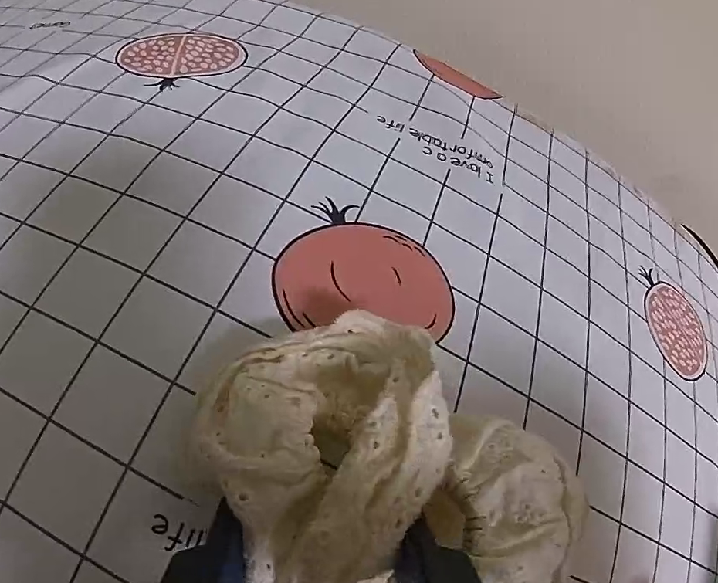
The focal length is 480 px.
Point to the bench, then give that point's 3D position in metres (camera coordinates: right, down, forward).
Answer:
(46, 229), at (-0.114, -0.029, 0.149)

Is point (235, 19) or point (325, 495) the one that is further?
point (235, 19)

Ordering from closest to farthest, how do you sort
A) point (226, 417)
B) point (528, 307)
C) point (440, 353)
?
point (226, 417) → point (440, 353) → point (528, 307)

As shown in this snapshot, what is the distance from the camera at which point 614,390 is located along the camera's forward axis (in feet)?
0.62

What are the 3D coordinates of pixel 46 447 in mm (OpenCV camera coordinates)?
(-90, 41, 109)

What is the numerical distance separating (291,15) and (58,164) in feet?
0.65

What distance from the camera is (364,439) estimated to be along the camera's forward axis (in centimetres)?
10.2

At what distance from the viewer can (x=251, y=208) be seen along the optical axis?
180mm

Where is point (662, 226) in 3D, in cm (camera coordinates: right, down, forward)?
(22.0, -5.8, 29.5)

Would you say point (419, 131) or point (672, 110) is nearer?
point (419, 131)

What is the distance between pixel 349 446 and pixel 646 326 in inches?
7.86

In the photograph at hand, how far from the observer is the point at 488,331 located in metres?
0.18

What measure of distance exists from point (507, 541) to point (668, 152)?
34.5 cm

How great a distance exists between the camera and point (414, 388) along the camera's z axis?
4.44 inches

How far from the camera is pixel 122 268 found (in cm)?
14.9

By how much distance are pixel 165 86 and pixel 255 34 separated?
0.279 ft

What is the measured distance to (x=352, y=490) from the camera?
0.313 feet

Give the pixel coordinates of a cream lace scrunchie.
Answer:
[364, 476]

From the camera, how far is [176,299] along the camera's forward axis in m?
0.15
